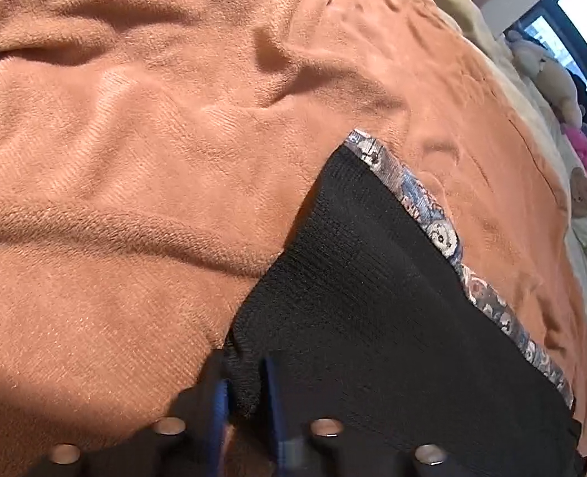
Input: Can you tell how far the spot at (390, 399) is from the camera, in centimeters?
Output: The depth is 13.0 cm.
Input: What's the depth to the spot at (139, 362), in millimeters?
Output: It's roughly 86 mm from the lens.
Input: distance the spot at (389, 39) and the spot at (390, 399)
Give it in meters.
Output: My estimate is 0.328 m.
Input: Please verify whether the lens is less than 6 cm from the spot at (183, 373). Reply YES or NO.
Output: NO
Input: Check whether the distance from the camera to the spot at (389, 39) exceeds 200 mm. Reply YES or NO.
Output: YES
